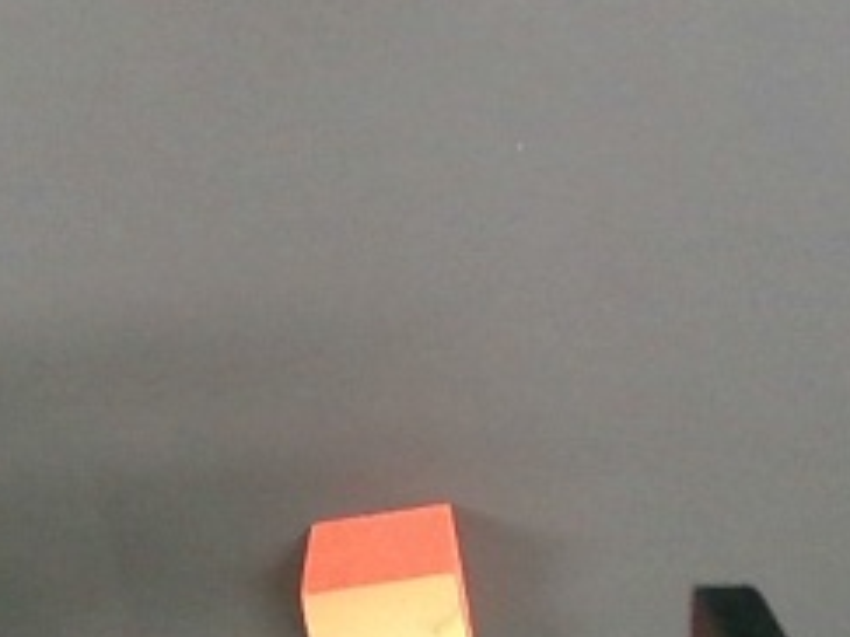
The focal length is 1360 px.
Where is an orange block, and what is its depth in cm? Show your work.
Location: (383, 586)
Opposite edges: (309, 632), (465, 610)
Size in pixels = sqrt((465 - 309)**2 + (632 - 610)**2) = 158 px
Physical size ~ 6.2 cm
Distance from the camera = focal length * physical size / size in pixels = 1360 * 6.2 / 158 = 53.4 cm
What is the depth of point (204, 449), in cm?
57.9
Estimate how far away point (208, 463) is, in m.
0.580
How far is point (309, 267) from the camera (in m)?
0.562
